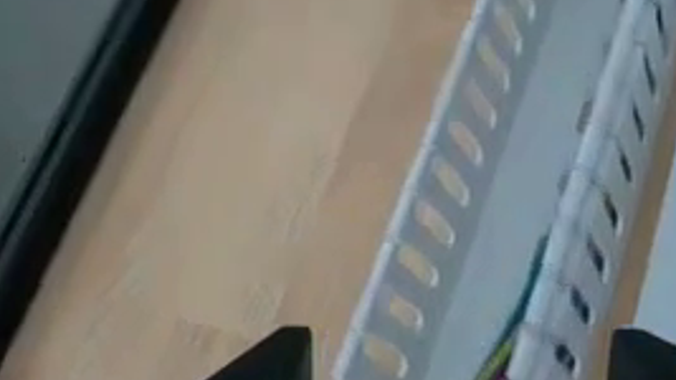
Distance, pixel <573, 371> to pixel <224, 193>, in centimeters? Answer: 16.7 cm
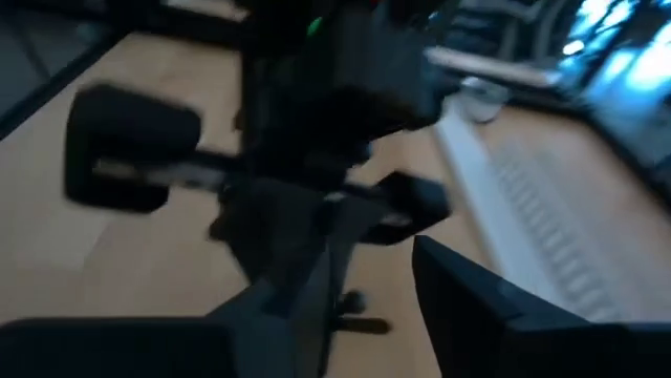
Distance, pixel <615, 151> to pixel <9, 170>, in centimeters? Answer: 72.5 cm
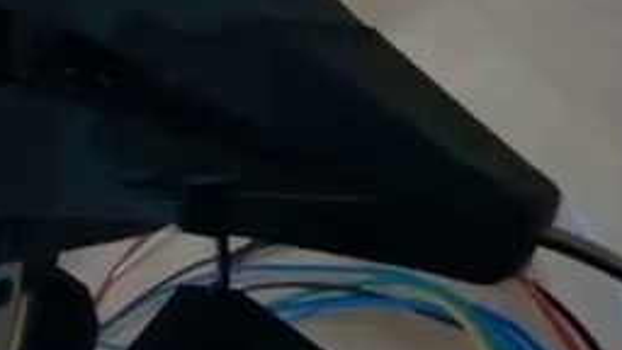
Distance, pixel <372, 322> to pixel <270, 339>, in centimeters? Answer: 19.4 cm
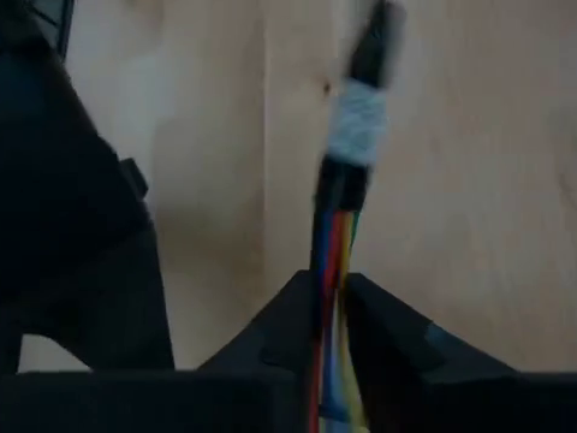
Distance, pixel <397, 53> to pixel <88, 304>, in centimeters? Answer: 16.8 cm
